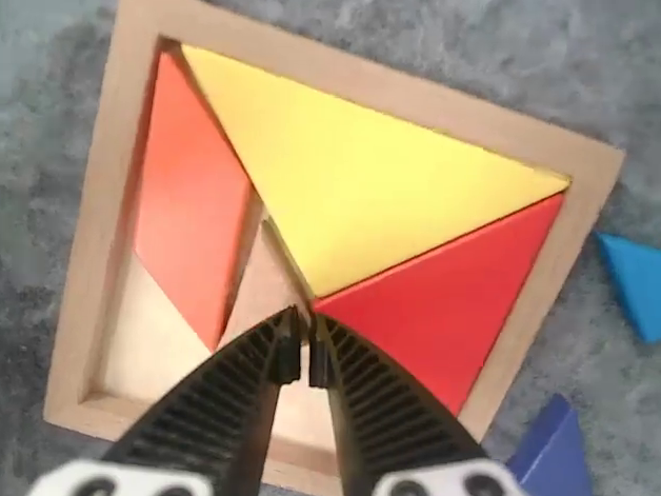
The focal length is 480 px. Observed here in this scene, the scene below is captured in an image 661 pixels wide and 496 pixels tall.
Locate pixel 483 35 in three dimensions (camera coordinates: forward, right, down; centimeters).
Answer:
(11.3, 3.6, -5.0)

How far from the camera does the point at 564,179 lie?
0.369ft

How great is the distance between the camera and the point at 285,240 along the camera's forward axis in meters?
0.12

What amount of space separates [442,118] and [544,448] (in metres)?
0.10

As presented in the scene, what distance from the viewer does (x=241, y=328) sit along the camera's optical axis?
0.13 meters

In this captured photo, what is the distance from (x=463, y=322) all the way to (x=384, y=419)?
0.04 metres

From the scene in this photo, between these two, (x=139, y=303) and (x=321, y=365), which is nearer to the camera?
(x=321, y=365)

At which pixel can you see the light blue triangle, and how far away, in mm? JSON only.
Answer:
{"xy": [637, 281], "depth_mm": 123}

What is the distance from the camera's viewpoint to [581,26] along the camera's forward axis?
0.365ft

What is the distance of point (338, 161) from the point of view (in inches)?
4.45

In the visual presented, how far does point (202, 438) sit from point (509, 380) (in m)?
0.08

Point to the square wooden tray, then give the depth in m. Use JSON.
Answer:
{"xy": [105, 206], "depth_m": 0.120}

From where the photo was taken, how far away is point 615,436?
147mm

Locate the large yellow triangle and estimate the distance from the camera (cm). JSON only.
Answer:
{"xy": [353, 197], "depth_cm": 11.5}

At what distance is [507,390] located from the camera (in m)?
0.14

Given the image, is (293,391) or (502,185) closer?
(502,185)

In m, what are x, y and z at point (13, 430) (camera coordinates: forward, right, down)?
(0.145, -0.097, 0.056)

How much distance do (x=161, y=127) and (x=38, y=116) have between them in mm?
34

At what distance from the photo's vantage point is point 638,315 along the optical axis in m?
0.13
